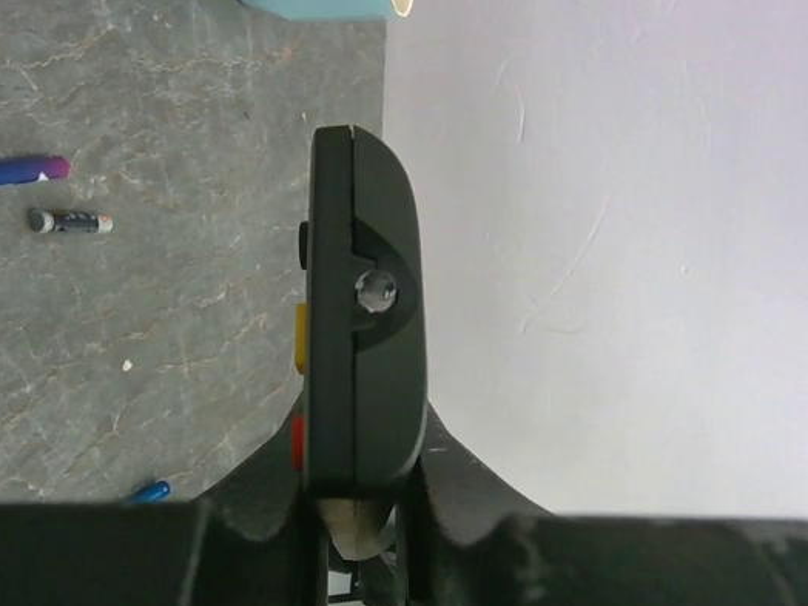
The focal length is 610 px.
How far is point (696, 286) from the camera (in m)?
0.71
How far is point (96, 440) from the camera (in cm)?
31.7
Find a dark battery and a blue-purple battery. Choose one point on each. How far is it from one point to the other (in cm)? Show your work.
Dark battery: pixel (42, 219), depth: about 26.2 cm
Blue-purple battery: pixel (20, 171), depth: about 24.8 cm
Gap across the image: about 1.8 cm
Depth gap = 26.2 - 24.8 = 1.4 cm
Distance = sqrt(gap across the image^2 + depth gap^2) = sqrt(1.8^2 + 1.4^2) = 2.3 cm
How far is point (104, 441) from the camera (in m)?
0.32
